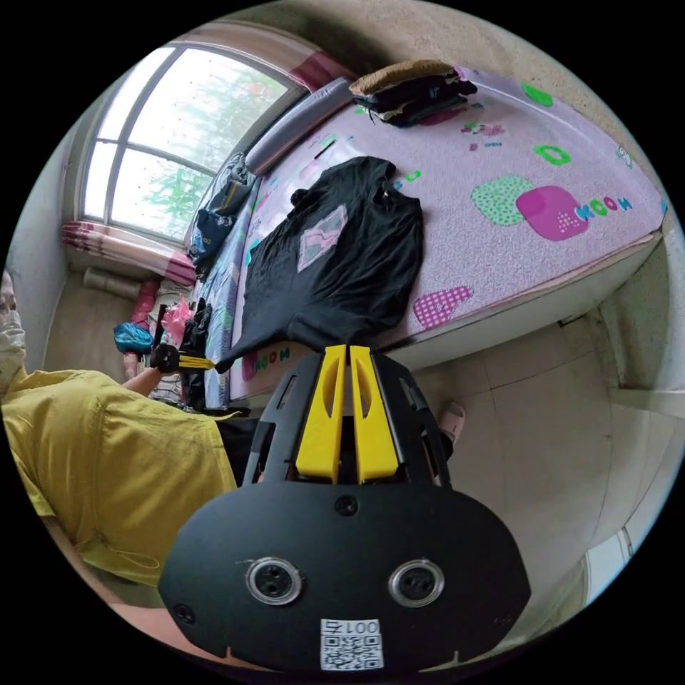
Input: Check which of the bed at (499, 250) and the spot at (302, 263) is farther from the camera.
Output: The spot at (302, 263)
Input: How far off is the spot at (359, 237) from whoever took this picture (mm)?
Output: 398 mm
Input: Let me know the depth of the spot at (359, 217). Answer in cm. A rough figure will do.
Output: 41 cm
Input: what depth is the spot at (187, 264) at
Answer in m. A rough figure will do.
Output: 1.73 m
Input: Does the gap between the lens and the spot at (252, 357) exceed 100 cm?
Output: No
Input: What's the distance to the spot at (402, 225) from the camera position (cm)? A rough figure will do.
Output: 33 cm
